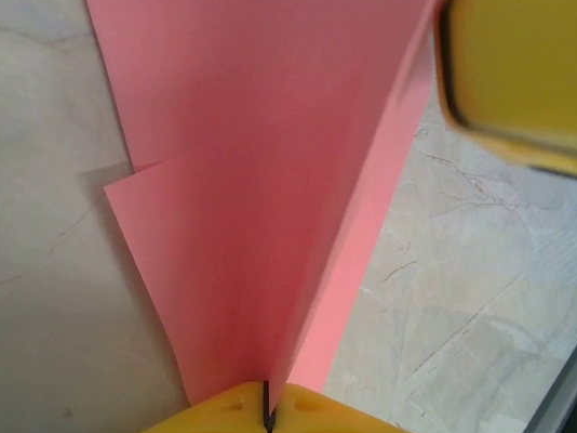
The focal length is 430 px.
### I need the distance from the fingertips to the rail seen at (550,422).
Distance is 261 mm.

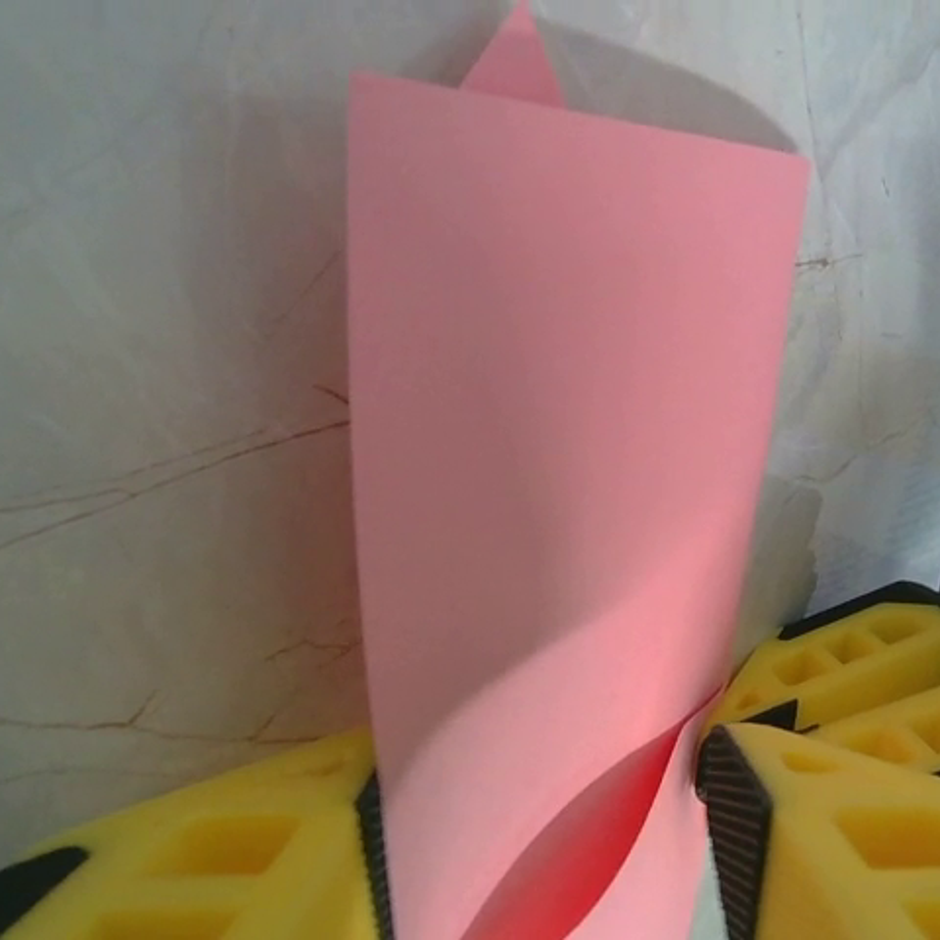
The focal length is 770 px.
### I need the distance from the fingertips to the paper seen at (568,392).
Distance is 46 mm.

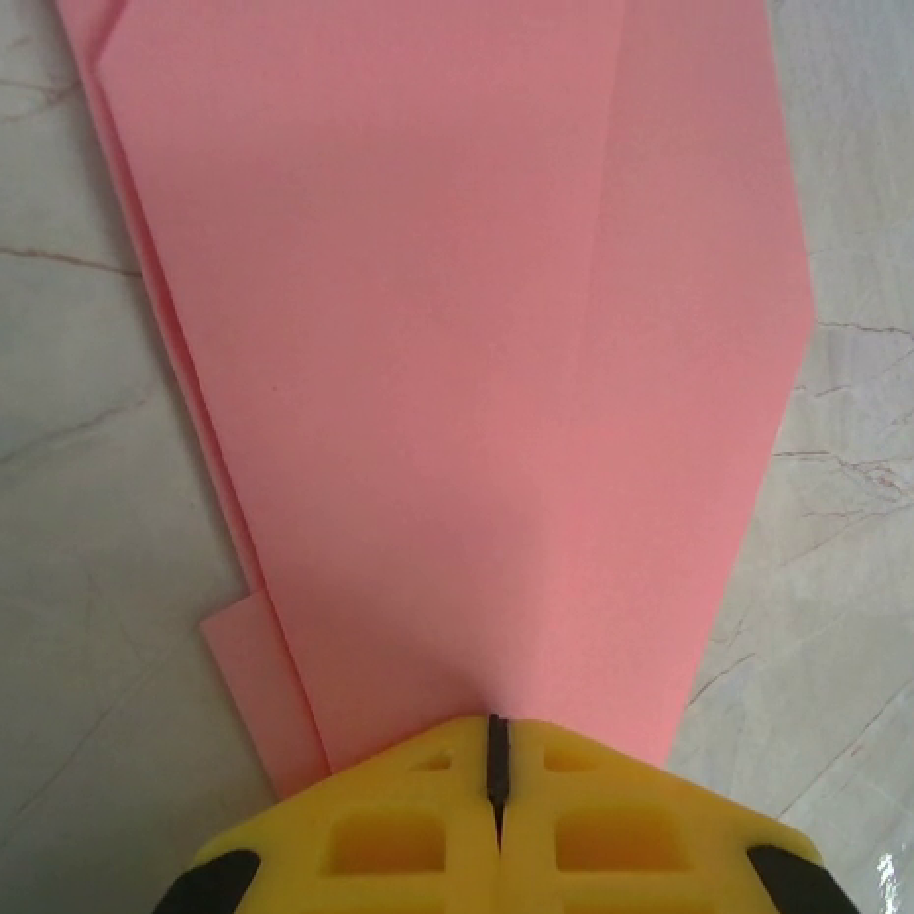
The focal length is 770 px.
### I need the distance from the fingertips to the paper seen at (464,354).
Distance is 49 mm.

